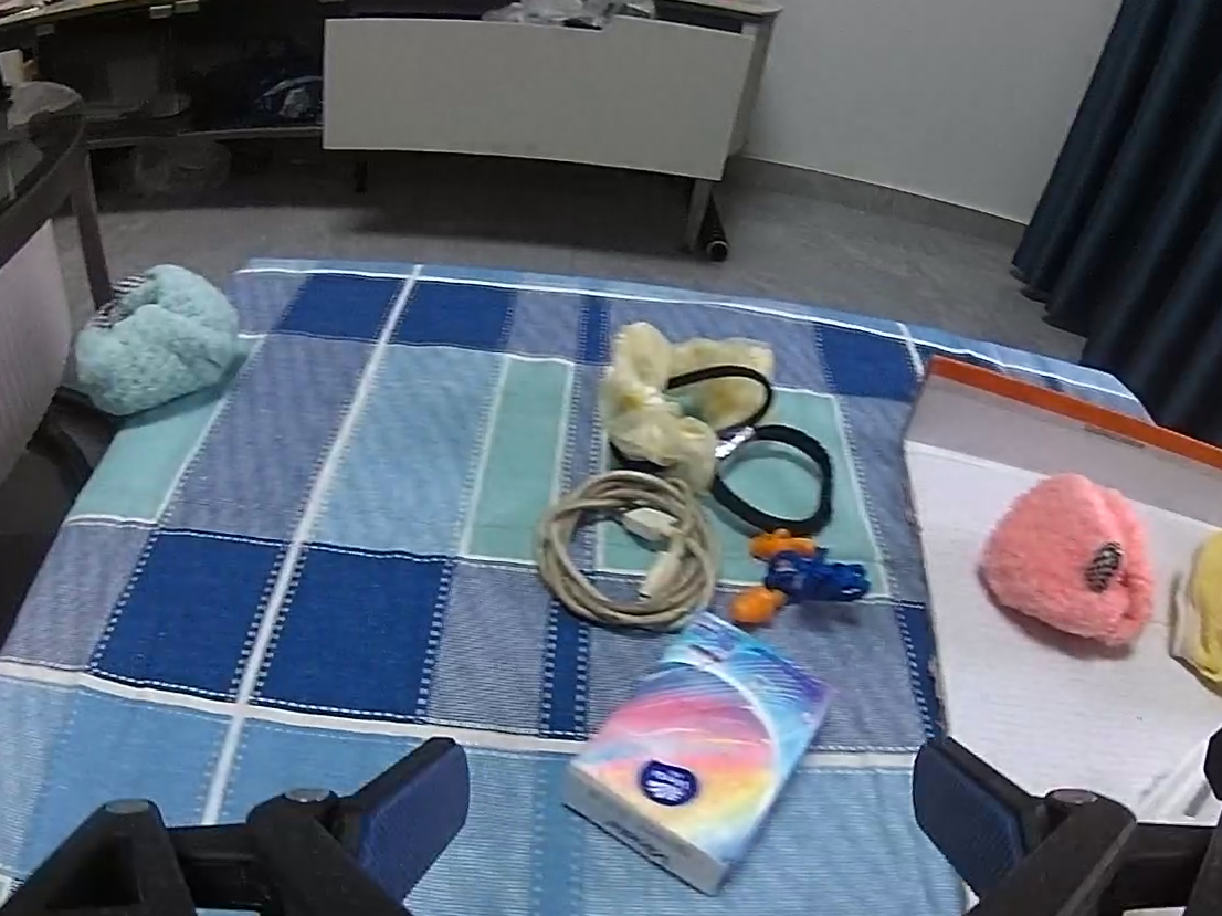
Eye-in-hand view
Input: With y measured upward from the image's bottom edge, which of the tissue pack or the cream scrunchie comes first when sorting by y descending?
Output: The cream scrunchie
Input: If rows were numbered upward starting from the bottom edge, which of the cream scrunchie or the tissue pack would be in a higher-numbered row?
Output: The cream scrunchie
